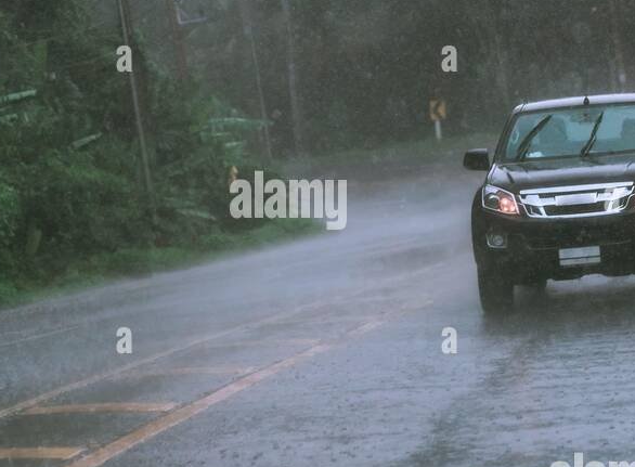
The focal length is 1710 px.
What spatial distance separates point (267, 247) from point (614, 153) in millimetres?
23413

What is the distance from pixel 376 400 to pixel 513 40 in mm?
67495

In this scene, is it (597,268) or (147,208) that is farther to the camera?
(147,208)

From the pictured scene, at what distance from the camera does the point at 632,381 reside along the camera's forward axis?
34.5 ft

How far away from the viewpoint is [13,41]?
43.4 m

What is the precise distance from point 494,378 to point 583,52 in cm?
6628

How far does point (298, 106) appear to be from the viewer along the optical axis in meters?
58.3

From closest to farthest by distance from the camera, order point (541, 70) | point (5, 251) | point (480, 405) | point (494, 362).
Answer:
point (480, 405)
point (494, 362)
point (5, 251)
point (541, 70)

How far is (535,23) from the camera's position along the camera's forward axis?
75.8 metres

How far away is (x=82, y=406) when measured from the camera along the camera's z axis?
37.5ft

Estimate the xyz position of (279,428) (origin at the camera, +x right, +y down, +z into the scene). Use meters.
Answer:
(-0.22, 1.12, 9.81)

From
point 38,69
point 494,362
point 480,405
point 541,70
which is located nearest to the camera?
point 480,405

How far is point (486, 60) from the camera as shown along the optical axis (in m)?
78.2

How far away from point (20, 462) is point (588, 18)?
223ft

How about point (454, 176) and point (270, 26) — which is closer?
point (454, 176)

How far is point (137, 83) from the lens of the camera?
37.4 meters

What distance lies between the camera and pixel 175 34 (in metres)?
47.4

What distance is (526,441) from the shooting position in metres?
8.82

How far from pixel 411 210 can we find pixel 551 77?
116 ft

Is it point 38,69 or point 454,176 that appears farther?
point 454,176

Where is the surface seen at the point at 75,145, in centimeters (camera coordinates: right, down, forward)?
(-560, -203, 3950)

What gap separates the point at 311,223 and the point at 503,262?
1193 inches

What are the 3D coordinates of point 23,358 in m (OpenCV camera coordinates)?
(-2.69, 1.14, 15.62)
